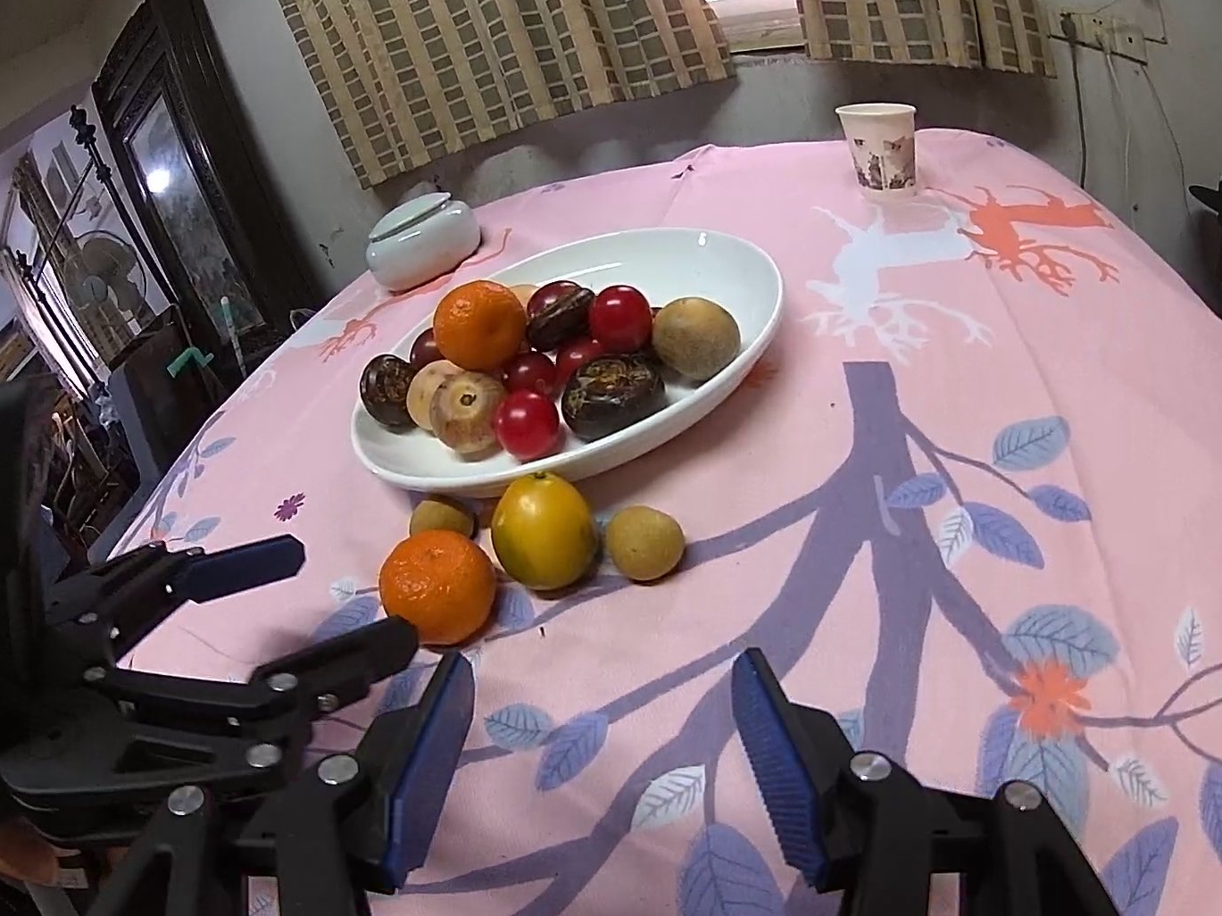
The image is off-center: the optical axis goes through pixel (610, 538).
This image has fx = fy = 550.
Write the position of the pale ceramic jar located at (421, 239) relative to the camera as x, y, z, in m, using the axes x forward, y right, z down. (0.522, -0.201, -0.311)
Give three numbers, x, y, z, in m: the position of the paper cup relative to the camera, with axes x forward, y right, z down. (0.323, 0.224, -0.322)
